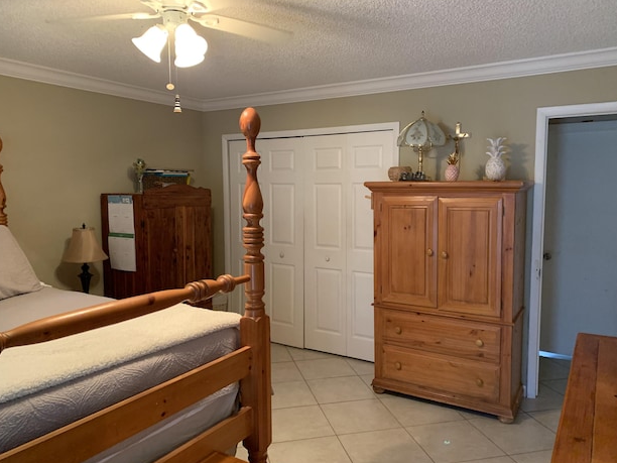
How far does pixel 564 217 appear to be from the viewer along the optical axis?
155 inches

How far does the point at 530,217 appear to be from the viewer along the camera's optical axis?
324 cm

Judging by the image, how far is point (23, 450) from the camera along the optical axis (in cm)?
111

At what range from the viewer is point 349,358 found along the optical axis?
160 inches

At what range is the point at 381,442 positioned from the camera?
275cm

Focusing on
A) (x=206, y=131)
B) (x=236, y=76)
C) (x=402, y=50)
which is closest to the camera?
(x=402, y=50)

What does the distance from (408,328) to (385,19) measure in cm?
195

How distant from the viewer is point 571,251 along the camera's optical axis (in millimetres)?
3932

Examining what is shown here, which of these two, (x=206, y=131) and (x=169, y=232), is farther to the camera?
(x=206, y=131)

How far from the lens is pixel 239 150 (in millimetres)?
4465

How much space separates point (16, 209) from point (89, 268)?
68cm

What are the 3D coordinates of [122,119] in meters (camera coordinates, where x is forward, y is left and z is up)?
(3.83, 1.50, 0.90)

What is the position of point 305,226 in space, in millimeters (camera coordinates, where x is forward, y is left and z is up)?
(4172, 22, 44)

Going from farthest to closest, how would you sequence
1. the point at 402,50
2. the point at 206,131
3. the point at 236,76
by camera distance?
the point at 206,131 > the point at 236,76 > the point at 402,50

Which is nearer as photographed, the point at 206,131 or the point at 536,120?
the point at 536,120

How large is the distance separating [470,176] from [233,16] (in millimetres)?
1994

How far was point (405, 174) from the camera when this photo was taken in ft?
11.0

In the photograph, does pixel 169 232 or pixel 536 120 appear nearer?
pixel 536 120

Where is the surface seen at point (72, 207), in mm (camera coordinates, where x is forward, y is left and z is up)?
(3512, 1749, 179)

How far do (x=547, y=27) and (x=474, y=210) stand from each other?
107 cm

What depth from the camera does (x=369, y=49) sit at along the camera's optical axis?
281 cm

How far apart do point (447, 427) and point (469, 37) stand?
2.28m

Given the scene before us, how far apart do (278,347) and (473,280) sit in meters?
2.04
